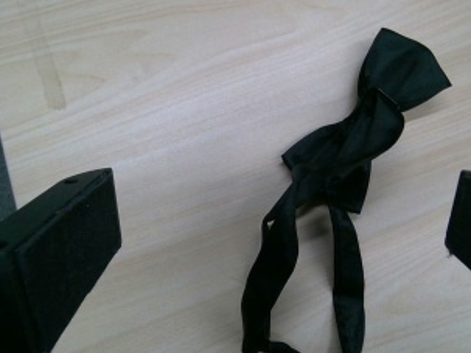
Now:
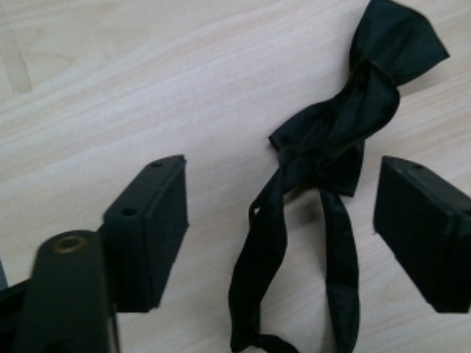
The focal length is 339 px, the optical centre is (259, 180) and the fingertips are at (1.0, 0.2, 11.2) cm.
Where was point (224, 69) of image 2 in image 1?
[242, 92]
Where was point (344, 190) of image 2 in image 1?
[351, 207]
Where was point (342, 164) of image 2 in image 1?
[350, 182]
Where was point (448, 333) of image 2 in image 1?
[449, 348]
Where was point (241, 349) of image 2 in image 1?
out of view
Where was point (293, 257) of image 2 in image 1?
[303, 268]
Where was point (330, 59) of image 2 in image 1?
[340, 85]
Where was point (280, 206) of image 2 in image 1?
[292, 220]
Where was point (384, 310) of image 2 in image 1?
[388, 322]
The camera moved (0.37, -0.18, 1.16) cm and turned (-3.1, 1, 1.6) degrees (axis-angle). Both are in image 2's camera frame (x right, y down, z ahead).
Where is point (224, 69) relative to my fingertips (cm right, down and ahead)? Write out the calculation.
Match in image 1: (242, 92)
Lens distortion: small
Without the rotation = (242, 92) rotated by (3.1, -1, -1.6) degrees = (233, 73)
Disparity in x = 233 - 224 = 9 px, too small to triangulate
Depth by eye: about 17.4 cm
Right of the camera = (x - centre x) * depth / focal length = (224 - 259) * 17.4 / 339 = -1.8 cm
Down from the camera = (y - centre y) * depth / focal length = (69 - 180) * 17.4 / 339 = -5.7 cm
Offset = (right, down, depth) - fingertips = (-1.8, -5.7, 17.4) - (1.0, 0.2, 11.2) = (-2.8, -5.9, 6.2) cm
Is that point where the fingertips would close? no
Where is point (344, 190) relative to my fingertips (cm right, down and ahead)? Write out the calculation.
Match in image 1: (351, 207)
Lens distortion: small
Without the rotation = (351, 207) rotated by (3.1, -1, -1.6) degrees = (345, 186)
Disparity in y = 186 - 190 = -4 px, too small to triangulate
Depth by eye: about 16.3 cm
Right of the camera = (x - centre x) * depth / focal length = (344 - 259) * 16.3 / 339 = 4.1 cm
Down from the camera = (y - centre y) * depth / focal length = (190 - 180) * 16.3 / 339 = 0.5 cm
Offset = (right, down, depth) - fingertips = (4.1, 0.5, 16.3) - (1.0, 0.2, 11.2) = (3.1, 0.3, 5.1) cm
Is that point where the fingertips would close? no
